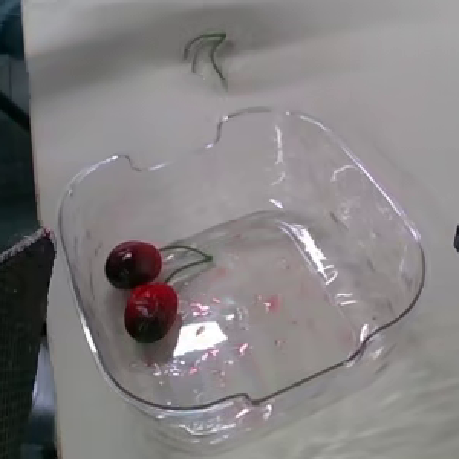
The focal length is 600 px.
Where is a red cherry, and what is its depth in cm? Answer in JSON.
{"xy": [133, 263], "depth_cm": 33.5}
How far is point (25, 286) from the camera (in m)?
0.09
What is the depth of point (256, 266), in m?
0.36
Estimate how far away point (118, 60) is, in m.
0.50
